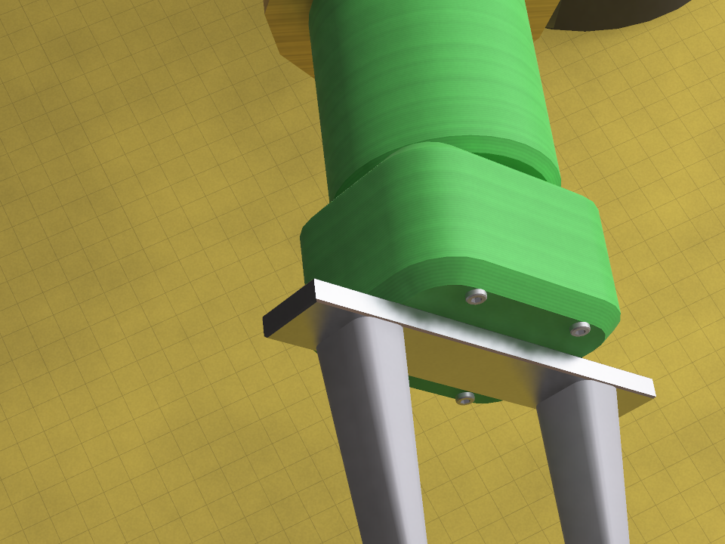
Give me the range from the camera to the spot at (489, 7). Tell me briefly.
The camera depth at the spot at (489, 7) is 16 in.
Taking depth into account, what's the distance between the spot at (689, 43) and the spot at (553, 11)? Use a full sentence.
A string stretched from the spot at (689, 43) to the spot at (553, 11) would measure 6 in.
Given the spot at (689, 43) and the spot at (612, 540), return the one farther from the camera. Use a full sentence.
Ranking the spot at (689, 43) and the spot at (612, 540) by depth, the farther comes out as the spot at (689, 43).
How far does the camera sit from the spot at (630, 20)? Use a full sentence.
The spot at (630, 20) lies at roughly 23 in from the camera.
